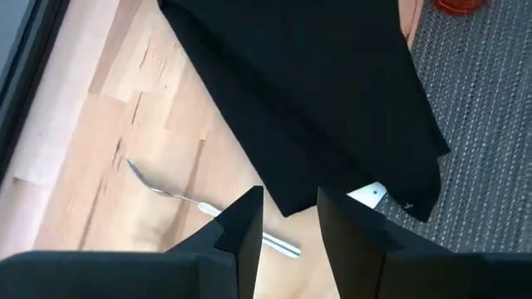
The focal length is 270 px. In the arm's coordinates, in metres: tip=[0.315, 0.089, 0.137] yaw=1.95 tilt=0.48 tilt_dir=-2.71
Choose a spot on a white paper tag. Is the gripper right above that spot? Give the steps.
White paper tag: at (368, 194)
Spot straight below the gripper: (284, 193)
Offset right in the picture ≈ 0.078 m
Offset up in the picture ≈ -0.002 m
Picture right, in the arm's axes = (cos(yaw), sin(yaw)) = (cos(1.95), sin(1.95)) = (-0.370, 0.929)
Picture up, in the arm's axes = (-sin(yaw), cos(yaw)) = (-0.929, -0.370)
Move = offset right × picture right + offset up × picture up = 0.078 × (-0.370, 0.929) + (-0.002) × (-0.929, -0.370) = (-0.027, 0.073) m
Target = tip + move = (0.315, 0.089) + (-0.027, 0.073) = (0.288, 0.162) m
Length of the move = √((-0.027)² + 0.073²) = 0.078 m
Lined up (within 0.02 m)? 0.078 ≥ 0.02, so no
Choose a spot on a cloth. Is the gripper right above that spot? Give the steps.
Cloth: at (303, 65)
Spot straight below the gripper: (284, 193)
Offset right in the picture ≈ 0.020 m
Offset up in the picture ≈ 0.121 m
Picture right, in the arm's axes = (cos(yaw), sin(yaw)) = (cos(1.95), sin(1.95)) = (-0.370, 0.929)
Picture up, in the arm's axes = (-sin(yaw), cos(yaw)) = (-0.929, -0.370)
Move = offset right × picture right + offset up × picture up = 0.020 × (-0.370, 0.929) + 0.121 × (-0.929, -0.370) = (-0.120, -0.026) m
Target = tip + move = (0.315, 0.089) + (-0.120, -0.026) = (0.195, 0.063) m
Length of the move = √((-0.120)² + (-0.026)²) = 0.123 m
Lined up (within 0.02 m)? 0.123 ≥ 0.02, so no
